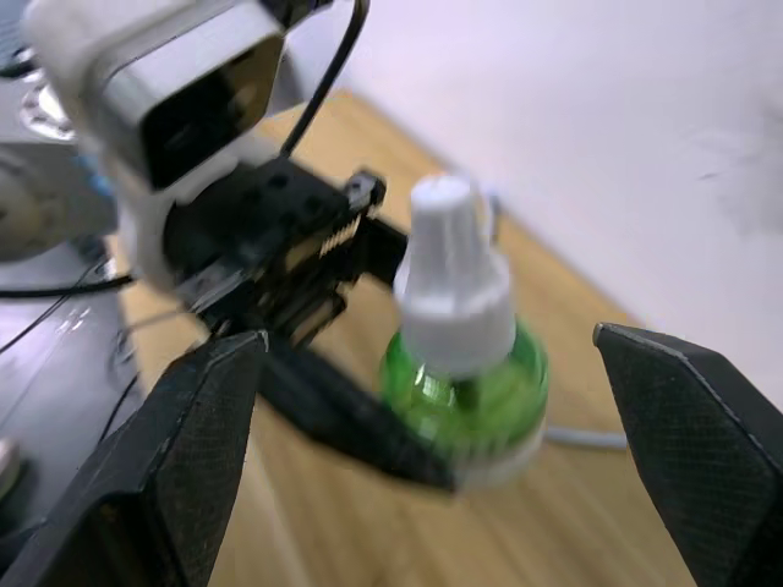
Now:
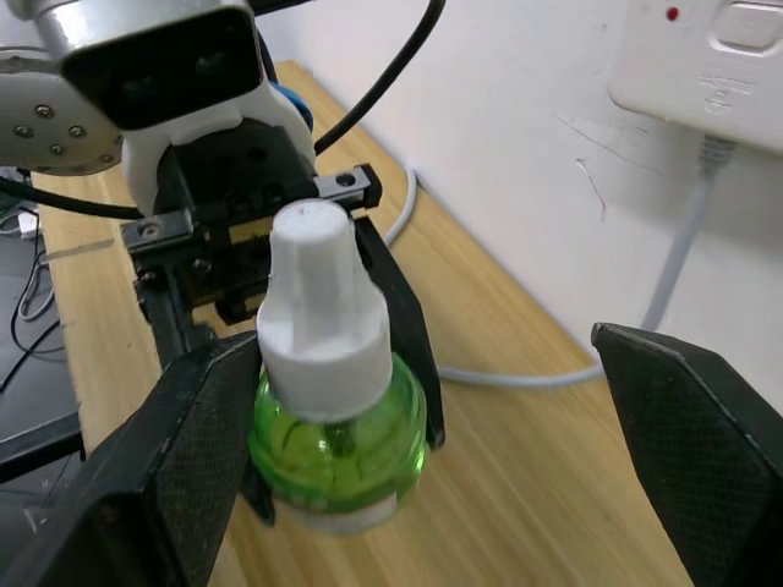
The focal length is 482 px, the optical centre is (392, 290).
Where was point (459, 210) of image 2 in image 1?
[547, 236]
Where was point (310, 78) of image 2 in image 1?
[368, 107]
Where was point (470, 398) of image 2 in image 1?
[590, 462]
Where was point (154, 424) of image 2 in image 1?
on the gripper
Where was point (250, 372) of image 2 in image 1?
on the gripper
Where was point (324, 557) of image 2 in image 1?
out of view
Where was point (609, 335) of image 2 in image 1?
on the gripper
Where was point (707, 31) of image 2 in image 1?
out of view
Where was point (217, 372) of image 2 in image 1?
on the gripper
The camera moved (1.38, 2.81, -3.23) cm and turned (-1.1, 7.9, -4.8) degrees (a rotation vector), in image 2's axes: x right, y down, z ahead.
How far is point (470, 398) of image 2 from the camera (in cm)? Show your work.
Match in image 1: (590, 462)
Lens distortion: small
Without the rotation = (590, 462) rotated by (1.1, -7.9, 4.8) degrees = (501, 457)
Disparity in y = 457 − 398 = 59 px
Pixels from centre = 457 − 290 = 167 px
Depth = (focal length × move down − pixels from centre × move ahead) / disparity = (482 × 2.81 − 167 × (-3.23)) / 59 = (1354.42 − (-539.41)) / 59 = 1893.83 / 59 = 32.1 cm
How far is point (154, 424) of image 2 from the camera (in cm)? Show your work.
Match in image 1: it moves with the camera, so can't triangulate
Estimated depth ≈ 6.5 cm
